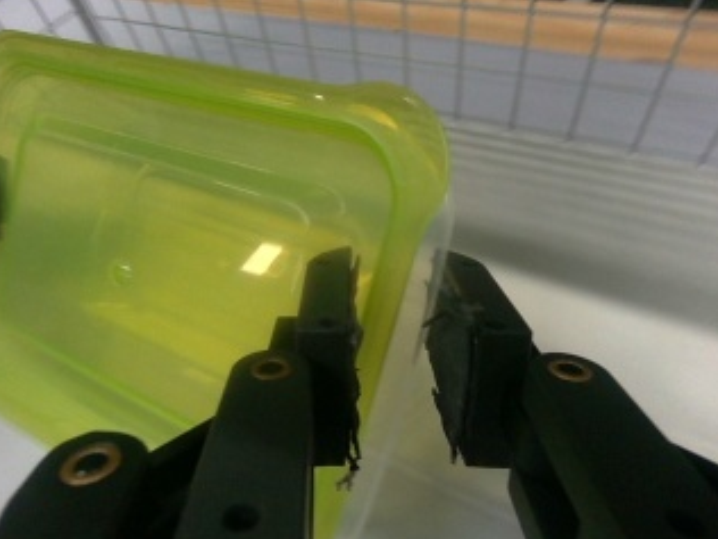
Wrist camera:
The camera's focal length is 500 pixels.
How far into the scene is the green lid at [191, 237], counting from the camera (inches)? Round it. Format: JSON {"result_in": 6}
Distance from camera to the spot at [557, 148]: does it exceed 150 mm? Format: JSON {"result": true}
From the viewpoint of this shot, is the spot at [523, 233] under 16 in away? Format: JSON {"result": true}
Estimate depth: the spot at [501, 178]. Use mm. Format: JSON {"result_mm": 211}
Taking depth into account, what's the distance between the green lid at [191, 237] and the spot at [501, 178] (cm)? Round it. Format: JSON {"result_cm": 13}
